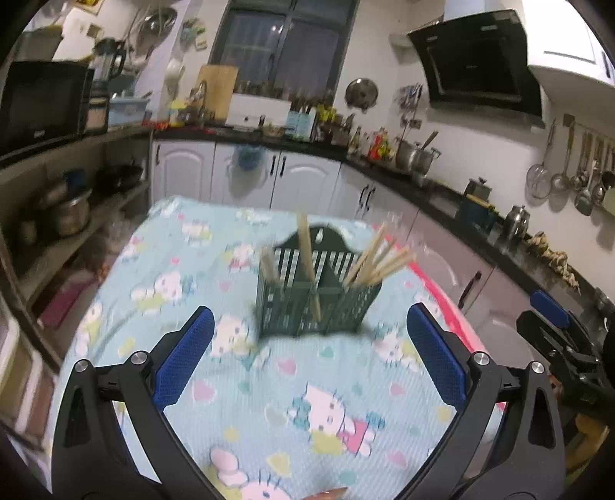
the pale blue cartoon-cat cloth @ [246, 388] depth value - 0.255 m
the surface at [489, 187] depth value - 0.901 m
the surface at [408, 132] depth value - 1.639 m
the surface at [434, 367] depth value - 0.076 m
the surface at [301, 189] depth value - 1.546 m
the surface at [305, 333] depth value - 0.364 m
